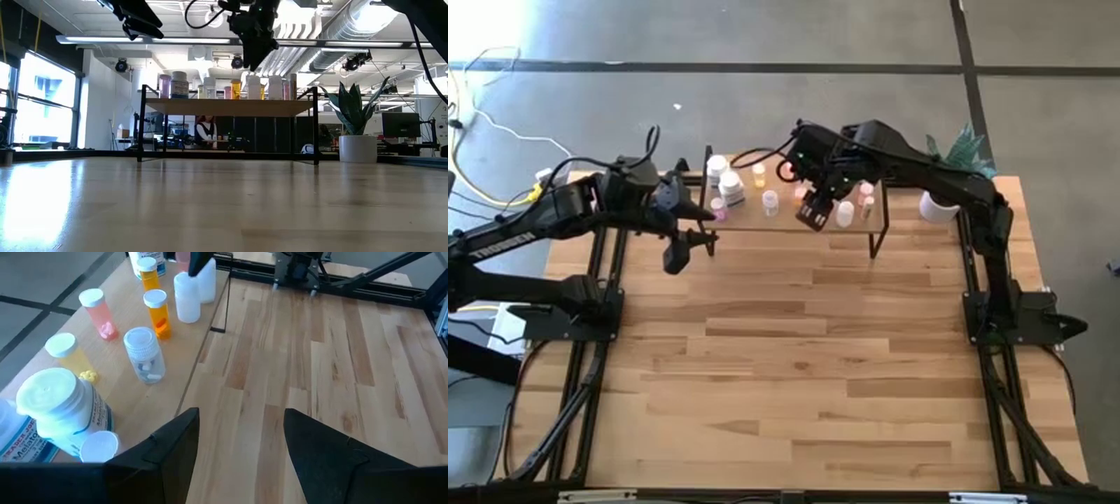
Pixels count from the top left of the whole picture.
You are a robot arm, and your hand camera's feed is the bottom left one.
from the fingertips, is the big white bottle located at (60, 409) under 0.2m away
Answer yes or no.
Yes.

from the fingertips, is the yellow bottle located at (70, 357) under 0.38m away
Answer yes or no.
Yes.

